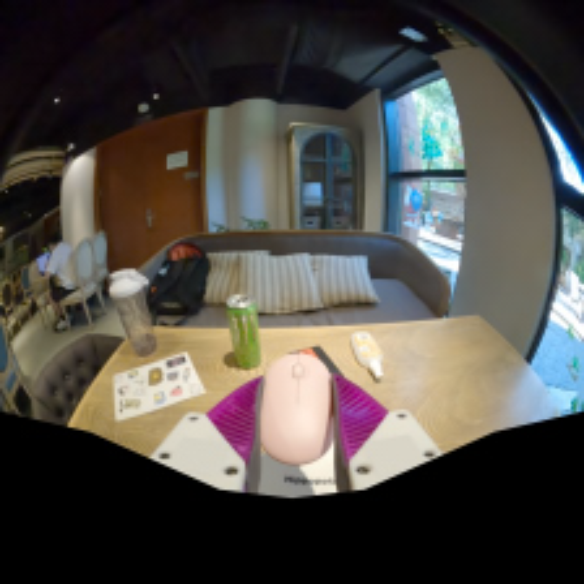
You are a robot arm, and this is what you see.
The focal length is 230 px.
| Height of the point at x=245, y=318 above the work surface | 12.3 centimeters. |
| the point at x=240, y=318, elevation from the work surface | 12.4 centimeters. |
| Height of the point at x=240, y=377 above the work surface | 0.0 centimeters. |
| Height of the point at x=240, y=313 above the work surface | 13.3 centimeters. |
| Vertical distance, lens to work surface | 33.6 centimeters. |
